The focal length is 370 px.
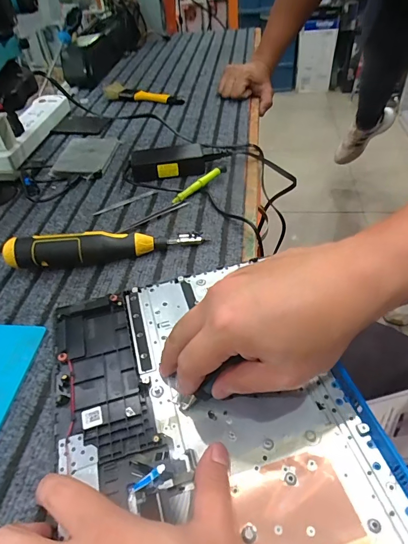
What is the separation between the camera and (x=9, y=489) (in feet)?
0.89

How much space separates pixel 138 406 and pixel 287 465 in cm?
12.2

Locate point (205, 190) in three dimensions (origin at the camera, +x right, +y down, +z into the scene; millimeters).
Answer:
(2, -116, 529)

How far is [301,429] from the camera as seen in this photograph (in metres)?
0.28

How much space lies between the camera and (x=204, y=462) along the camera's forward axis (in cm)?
25.5

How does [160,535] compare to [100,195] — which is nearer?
[160,535]

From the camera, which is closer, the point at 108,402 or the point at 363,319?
the point at 363,319

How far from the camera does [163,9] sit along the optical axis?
1230 millimetres

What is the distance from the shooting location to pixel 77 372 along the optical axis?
0.33 m

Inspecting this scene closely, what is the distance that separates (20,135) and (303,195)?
1.38 m

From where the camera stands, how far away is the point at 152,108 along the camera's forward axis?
2.571 ft

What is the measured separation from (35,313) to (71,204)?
20.7 centimetres

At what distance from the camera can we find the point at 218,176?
548mm

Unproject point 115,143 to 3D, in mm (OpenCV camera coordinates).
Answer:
(-156, -227, 652)

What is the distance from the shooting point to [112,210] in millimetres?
517

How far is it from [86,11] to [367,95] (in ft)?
4.61

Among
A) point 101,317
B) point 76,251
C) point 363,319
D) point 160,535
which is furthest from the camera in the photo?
point 76,251

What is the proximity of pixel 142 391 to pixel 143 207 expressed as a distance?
0.925ft

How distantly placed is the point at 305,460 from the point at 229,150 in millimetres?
459

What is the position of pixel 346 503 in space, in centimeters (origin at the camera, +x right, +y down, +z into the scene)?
(9.3, 15.2, 24.2)

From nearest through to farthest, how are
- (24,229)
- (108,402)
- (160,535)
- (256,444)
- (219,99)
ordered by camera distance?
(160,535) < (256,444) < (108,402) < (24,229) < (219,99)

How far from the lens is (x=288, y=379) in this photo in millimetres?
242
